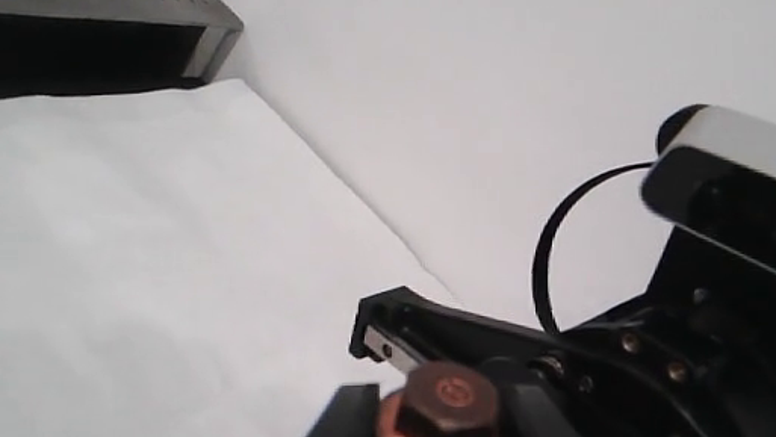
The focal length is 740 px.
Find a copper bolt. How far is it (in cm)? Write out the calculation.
Pixel: (437, 424)
Edges: (379, 421), (496, 425)
Size in the image = sqrt((496 - 379)^2 + (425 - 421)^2) = 117 px
Actual size: about 1.6 cm
Distance = focal length * actual size / size in the image = 740 * 1.6 / 117 = 10.1 cm
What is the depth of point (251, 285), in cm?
63.0
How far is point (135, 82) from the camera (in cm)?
75.6
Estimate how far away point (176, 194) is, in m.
0.650
